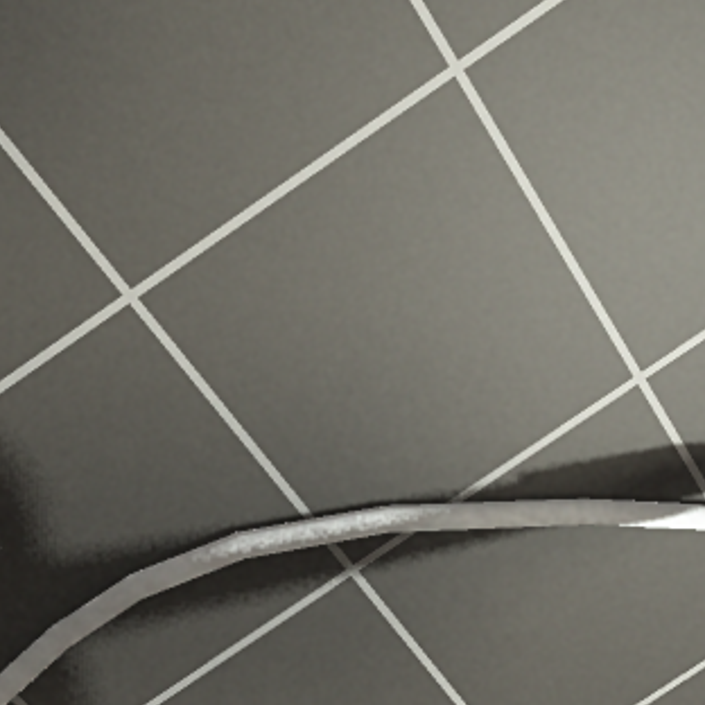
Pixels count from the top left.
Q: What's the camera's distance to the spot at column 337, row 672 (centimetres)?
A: It's 13.1 cm away.
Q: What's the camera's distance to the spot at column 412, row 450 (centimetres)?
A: It's 12.2 cm away.
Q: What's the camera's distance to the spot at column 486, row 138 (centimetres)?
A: It's 11.2 cm away.
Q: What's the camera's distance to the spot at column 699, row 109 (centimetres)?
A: It's 11.3 cm away.
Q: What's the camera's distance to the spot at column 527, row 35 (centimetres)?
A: It's 10.9 cm away.
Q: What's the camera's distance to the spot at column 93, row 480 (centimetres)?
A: It's 11.9 cm away.
